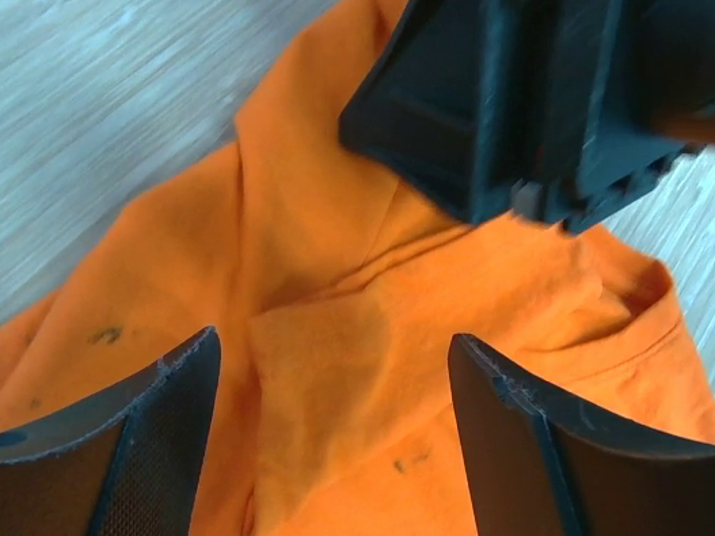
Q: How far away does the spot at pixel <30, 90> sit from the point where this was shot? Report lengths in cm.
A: 16.2 cm
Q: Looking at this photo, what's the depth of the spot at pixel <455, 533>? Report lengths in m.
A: 0.211 m
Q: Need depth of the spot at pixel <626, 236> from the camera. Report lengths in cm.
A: 27.2 cm
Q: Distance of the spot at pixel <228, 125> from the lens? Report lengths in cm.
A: 18.8 cm
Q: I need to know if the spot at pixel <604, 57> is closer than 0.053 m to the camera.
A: no
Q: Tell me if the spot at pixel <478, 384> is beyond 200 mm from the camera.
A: no
